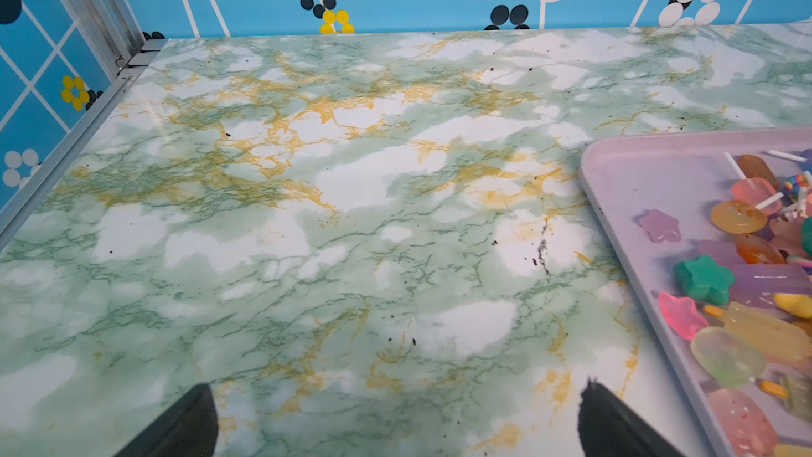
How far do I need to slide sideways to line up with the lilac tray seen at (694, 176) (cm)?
I'd say 20.2 centimetres to the right.
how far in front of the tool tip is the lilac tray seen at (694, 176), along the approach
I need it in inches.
The lilac tray seen at (694, 176): 6.4 inches.
